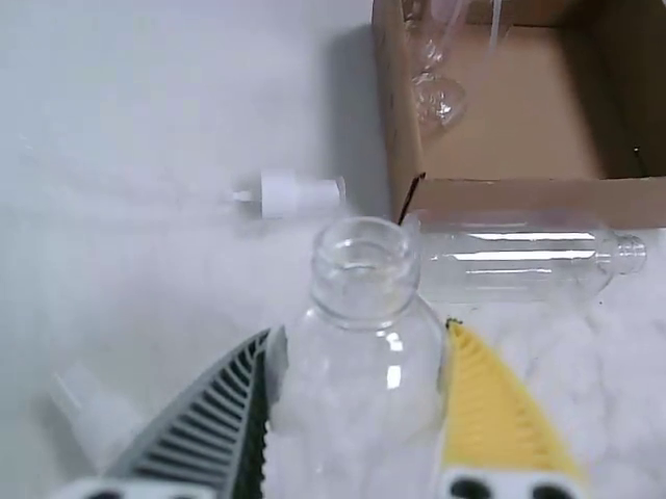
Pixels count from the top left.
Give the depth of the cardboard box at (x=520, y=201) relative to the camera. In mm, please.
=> 218 mm
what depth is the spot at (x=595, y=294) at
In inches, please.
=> 9.5 in
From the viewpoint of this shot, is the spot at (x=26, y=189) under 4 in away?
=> no
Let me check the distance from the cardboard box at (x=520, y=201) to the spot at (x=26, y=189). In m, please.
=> 0.242 m
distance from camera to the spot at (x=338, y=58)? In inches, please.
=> 11.6 in
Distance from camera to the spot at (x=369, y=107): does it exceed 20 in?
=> no
